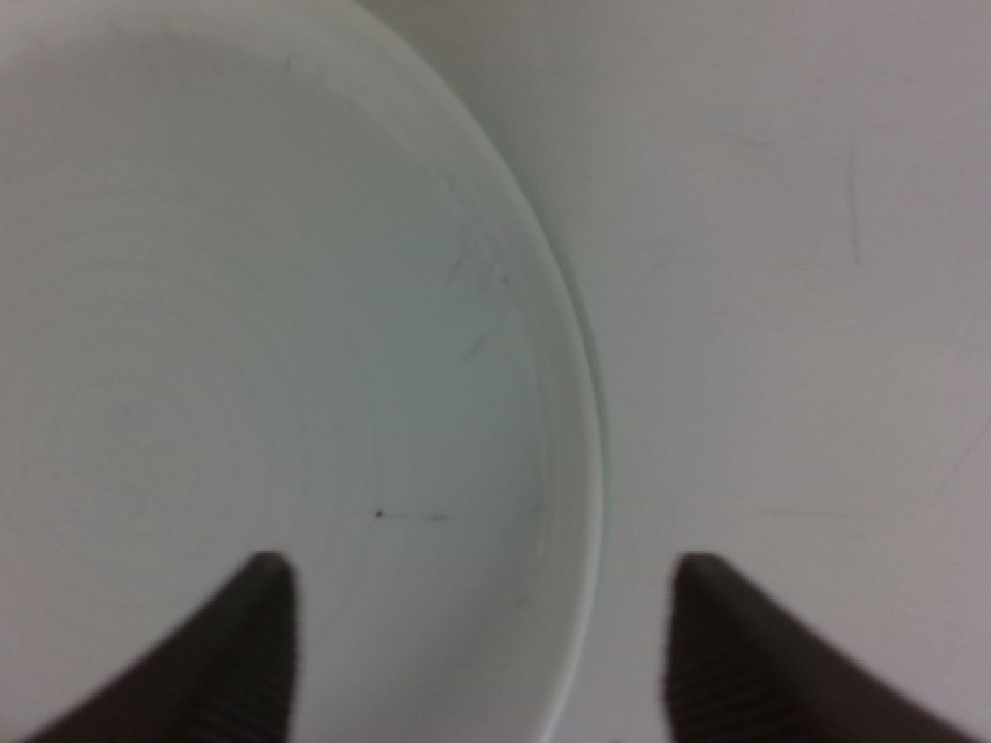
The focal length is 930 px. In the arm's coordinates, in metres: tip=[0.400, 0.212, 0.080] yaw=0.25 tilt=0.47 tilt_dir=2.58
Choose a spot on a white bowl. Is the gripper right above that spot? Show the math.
White bowl: pixel (176, 329)
Going straight down, the gripper lands at: (576, 529)
Error right in the image ~ -0.076 m
Error up in the image ~ 0.038 m
Image right, in the arm's axes = (cos(yaw), sin(yaw)) = (cos(0.25), sin(0.25)) = (0.969, 0.247)
Image up, in the arm's axes = (-sin(yaw), cos(yaw)) = (-0.247, 0.969)
Move = error right * image right + error up * image up = -0.076 * (0.969, 0.247) + 0.038 * (-0.247, 0.969) = (-0.083, 0.018) m
Goal = tip + move = (0.400, 0.212) + (-0.083, 0.018) = (0.317, 0.230) m
Length of the move = sqrt((-0.083)**2 + 0.018**2) = 0.085 m
Lined up (within 0.02 m)? 0.085 >= 0.02, so no
